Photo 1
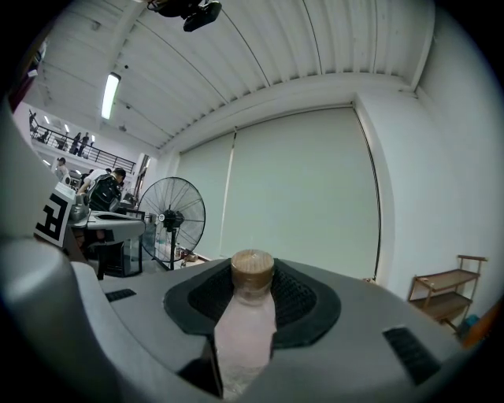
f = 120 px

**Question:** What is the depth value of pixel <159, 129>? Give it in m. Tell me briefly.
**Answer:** The depth is 2.16 meters.

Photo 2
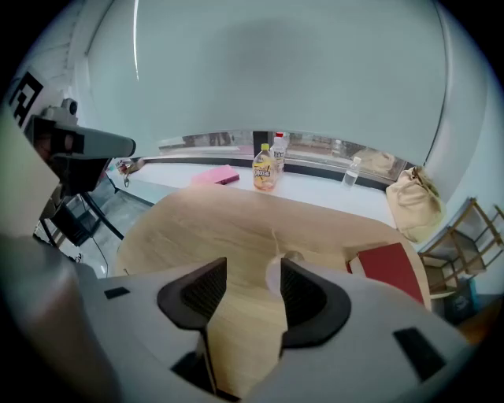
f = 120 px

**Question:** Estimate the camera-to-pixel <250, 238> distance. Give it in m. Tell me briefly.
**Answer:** The depth is 0.29 meters.

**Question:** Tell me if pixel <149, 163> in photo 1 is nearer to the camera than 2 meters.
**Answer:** Nope

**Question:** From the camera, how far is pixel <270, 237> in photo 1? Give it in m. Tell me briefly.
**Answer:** I'd estimate 1.22 meters.

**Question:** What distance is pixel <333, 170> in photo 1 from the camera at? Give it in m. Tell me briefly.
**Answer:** The depth is 1.06 meters.

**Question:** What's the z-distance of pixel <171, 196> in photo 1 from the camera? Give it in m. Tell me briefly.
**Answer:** The depth is 0.98 meters.

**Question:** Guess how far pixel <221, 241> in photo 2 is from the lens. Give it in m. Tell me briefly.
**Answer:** Its depth is about 0.29 meters.

